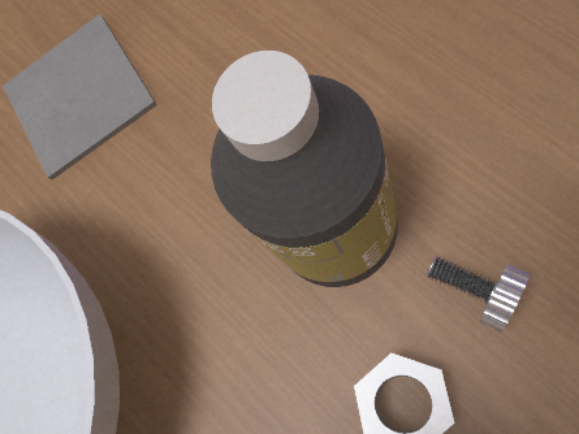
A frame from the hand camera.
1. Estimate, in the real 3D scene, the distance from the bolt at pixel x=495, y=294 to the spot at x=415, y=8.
168 millimetres
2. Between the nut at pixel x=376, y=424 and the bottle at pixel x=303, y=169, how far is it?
128 millimetres
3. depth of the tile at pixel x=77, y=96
360 millimetres
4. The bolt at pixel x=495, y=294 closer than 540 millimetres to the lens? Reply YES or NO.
YES
